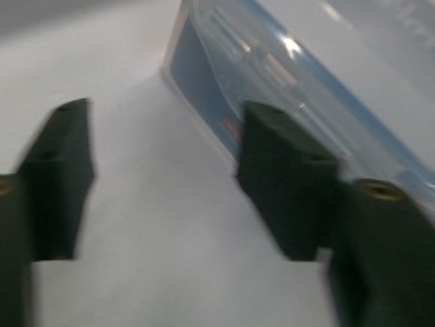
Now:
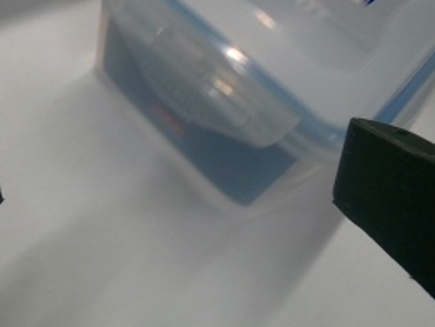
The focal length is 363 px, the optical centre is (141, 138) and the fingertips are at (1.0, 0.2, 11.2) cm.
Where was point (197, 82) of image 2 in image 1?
[285, 109]
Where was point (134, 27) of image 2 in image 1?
[219, 41]
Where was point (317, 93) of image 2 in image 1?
[424, 138]
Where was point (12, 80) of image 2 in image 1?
[78, 78]
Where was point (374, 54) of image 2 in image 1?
out of view
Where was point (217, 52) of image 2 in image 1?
[314, 82]
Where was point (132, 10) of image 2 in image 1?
[220, 23]
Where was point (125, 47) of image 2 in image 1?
[204, 59]
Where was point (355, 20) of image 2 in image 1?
out of view
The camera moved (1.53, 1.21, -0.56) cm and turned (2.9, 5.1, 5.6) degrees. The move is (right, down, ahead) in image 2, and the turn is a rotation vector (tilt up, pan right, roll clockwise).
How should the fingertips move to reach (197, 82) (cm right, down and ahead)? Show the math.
Same point in image 1: (285, 109)
Lens distortion: small
Corrected for the turn = (285, 109) rotated by (-2.9, -5.1, -5.6) degrees = (246, 116)
Shift in x = 246 - 197 = 49 px
Pixels from centre = 246 - 141 = 105 px
Depth = (focal length * move right - pixels from centre * move ahead) / shift = (363 * 1.53 - 105 * (-0.56)) / 49 = (555.39 - (-58.8)) / 49 = 614.19 / 49 = 12.5 cm
Right of the camera = (x - centre x) * depth / focal length = (197 - 141) * 12.5 / 363 = 1.9 cm
Down from the camera = (y - centre y) * depth / focal length = (82 - 138) * 12.5 / 363 = -1.9 cm
From the fingertips = (right, down, depth) - fingertips = (1.9, -1.9, 12.5) - (1.0, 0.2, 11.2) = (0.9, -2.1, 1.3) cm
Between the fingers? no
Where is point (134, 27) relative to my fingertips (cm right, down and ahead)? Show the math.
Same point in image 1: (219, 41)
Lens distortion: small
Corrected for the turn = (219, 41) rotated by (-2.9, -5.1, -5.6) degrees = (176, 56)
Shift in x = 176 - 134 = 42 px
Pixels from centre = 176 - 141 = 35 px
Depth = (focal length * move right - pixels from centre * move ahead) / shift = (363 * 1.53 - 35 * (-0.56)) / 42 = (555.39 - (-19.6)) / 42 = 574.99 / 42 = 13.7 cm
Right of the camera = (x - centre x) * depth / focal length = (134 - 141) * 13.7 / 363 = -0.3 cm
Down from the camera = (y - centre y) * depth / focal length = (27 - 138) * 13.7 / 363 = -4.2 cm
From the fingertips = (right, down, depth) - fingertips = (-0.3, -4.2, 13.7) - (1.0, 0.2, 11.2) = (-1.3, -4.4, 2.5) cm
Between the fingers? no
